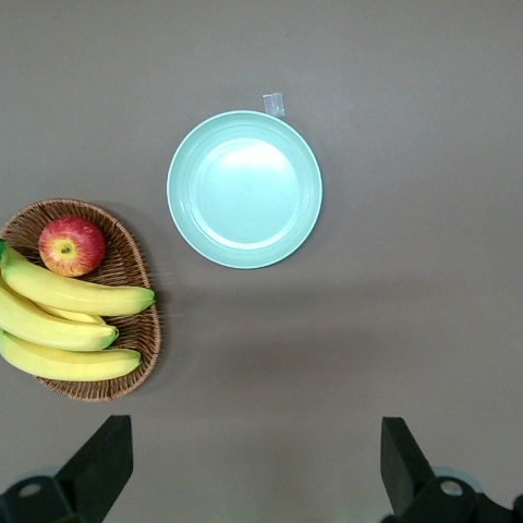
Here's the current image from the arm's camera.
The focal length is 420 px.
### If the gripper moved left, as seen from its wrist camera, would that carry it toward the red apple?
yes

### Should a centred tool travel towards or away from the left side of the frame to grab the red apple?
towards

